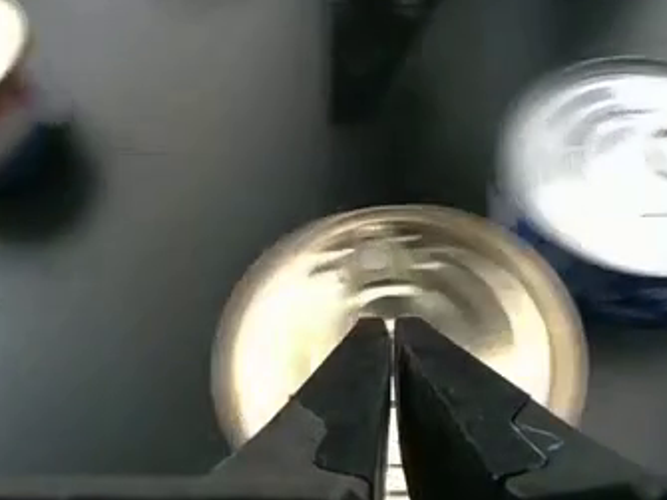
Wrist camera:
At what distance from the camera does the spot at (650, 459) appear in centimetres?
Estimated at 18.2 centimeters.
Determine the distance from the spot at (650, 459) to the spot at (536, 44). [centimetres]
My estimate is 17.1 centimeters.
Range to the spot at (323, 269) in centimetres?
Around 18.1 centimeters.
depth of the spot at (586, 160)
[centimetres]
19.9 centimeters, roughly.
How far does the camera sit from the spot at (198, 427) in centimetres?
Estimated at 20.3 centimeters.
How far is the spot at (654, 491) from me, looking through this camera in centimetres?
Maybe 3.6 centimeters.
